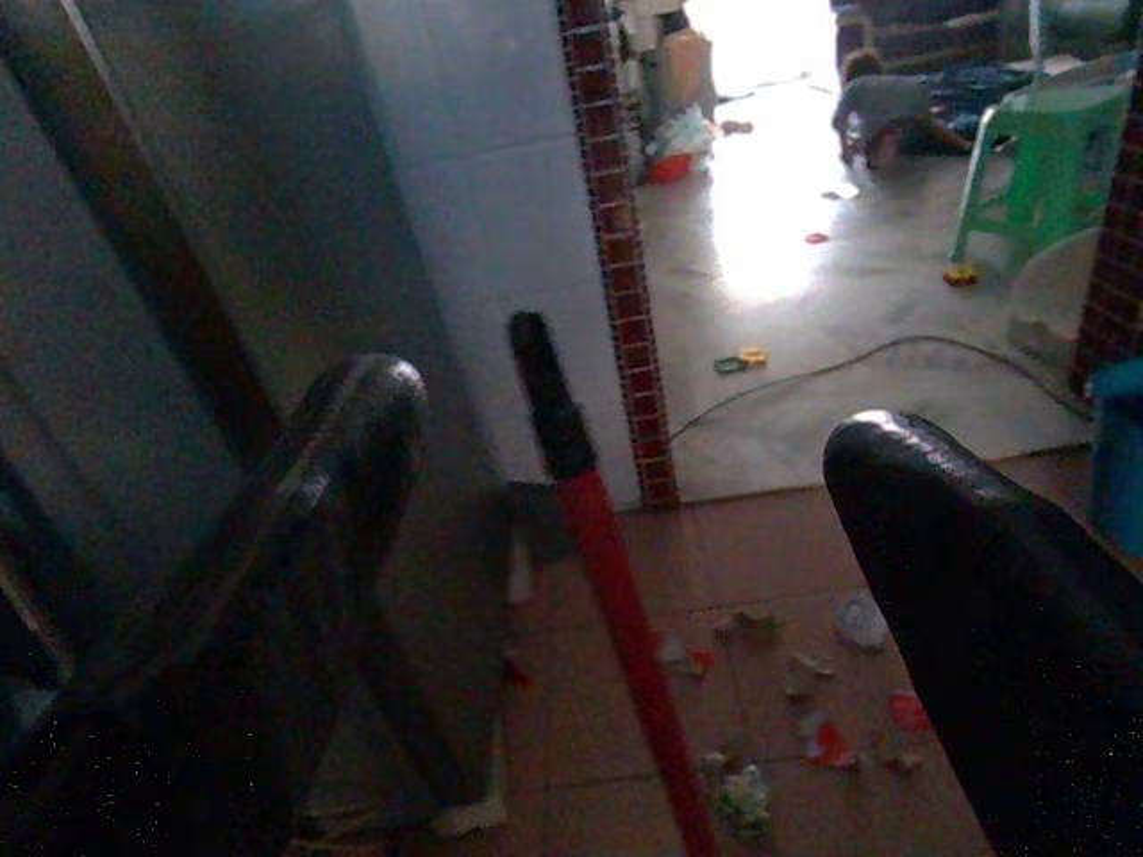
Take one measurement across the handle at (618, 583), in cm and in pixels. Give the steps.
True size: about 2.0 cm
Opposite edges: (593, 592), (633, 578)
Size in pixels = sqrt((633 - 593)^2 + (592 - 578)^2) = 42 px
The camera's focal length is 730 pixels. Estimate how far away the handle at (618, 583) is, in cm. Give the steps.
Depth = focal length * true size / size in pixels = 730 * 2.0 / 42 = 34.8 cm
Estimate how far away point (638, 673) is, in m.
0.372
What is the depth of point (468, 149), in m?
1.118
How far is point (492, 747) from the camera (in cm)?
98.2
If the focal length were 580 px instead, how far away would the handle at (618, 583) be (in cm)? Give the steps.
Depth = focal length * true size / size in pixels = 580 * 2.0 / 42 = 27.6 cm
